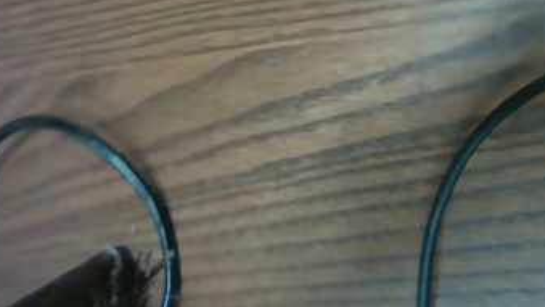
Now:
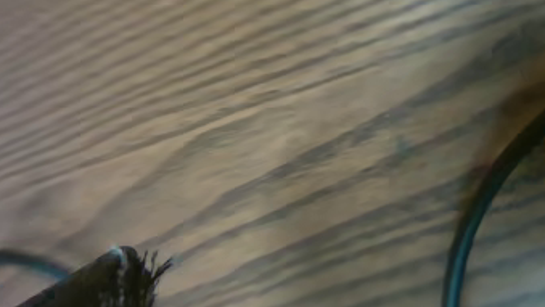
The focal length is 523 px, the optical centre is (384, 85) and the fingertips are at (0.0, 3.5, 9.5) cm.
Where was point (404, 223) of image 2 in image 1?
[409, 149]
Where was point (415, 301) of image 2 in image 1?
[405, 212]
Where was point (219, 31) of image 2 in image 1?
out of view
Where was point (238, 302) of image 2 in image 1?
[253, 195]
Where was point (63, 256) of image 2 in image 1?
[102, 132]
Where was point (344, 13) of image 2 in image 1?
out of view
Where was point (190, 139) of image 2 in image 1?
[241, 54]
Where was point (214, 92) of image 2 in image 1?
[271, 20]
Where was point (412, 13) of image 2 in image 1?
out of view
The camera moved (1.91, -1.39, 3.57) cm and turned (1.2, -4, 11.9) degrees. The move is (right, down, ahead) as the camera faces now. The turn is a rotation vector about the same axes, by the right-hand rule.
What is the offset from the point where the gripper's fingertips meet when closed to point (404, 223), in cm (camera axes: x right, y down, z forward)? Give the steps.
In image 1: (409, 149)
Lens distortion: small
With the camera's turn undone = (409, 149) rotated by (-1.2, 4, -11.9) degrees = (460, 150)
Parallax in y = 150 - 223 = -73 px
Pixels from centre = 150 - 85 = 65 px
Depth = (focal length * move down - pixels from centre * move ahead) / parallax = (523 * (-1.39) - 65 * 3.57) / (-73) = (-726.97 - 232.05) / (-73) = -959.02 / (-73) = 13.1 cm
Right of the camera = (x - centre x) * depth / focal length = (404 - 384) * 13.1 / 523 = 0.5 cm
Down from the camera = (y - centre y) * depth / focal length = (223 - 85) * 13.1 / 523 = 3.5 cm
Offset = (right, down, depth) - fingertips = (0.5, 3.5, 13.1) - (0.0, 3.5, 9.5) = (0.5, 0.0, 3.6) cm
Is that point where the fingertips would close? no
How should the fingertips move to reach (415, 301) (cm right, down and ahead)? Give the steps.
In image 1: (405, 212)
Lens distortion: small
With the camera's turn undone = (405, 212) rotated by (-1.2, 4, -11.9) degrees = (469, 214)
Parallax in y = 214 - 301 = -87 px
Pixels from centre = 214 - 85 = 129 px
Depth = (focal length * move down - pixels from centre * move ahead) / parallax = (523 * (-1.39) - 129 * 3.57) / (-87) = (-726.97 - 460.53) / (-87) = -1187.5 / (-87) = 13.6 cm
Right of the camera = (x - centre x) * depth / focal length = (415 - 384) * 13.6 / 523 = 0.8 cm
Down from the camera = (y - centre y) * depth / focal length = (301 - 85) * 13.6 / 523 = 5.6 cm
Offset = (right, down, depth) - fingertips = (0.8, 5.6, 13.6) - (0.0, 3.5, 9.5) = (0.8, 2.1, 4.1) cm
Is that point where the fingertips would close? no
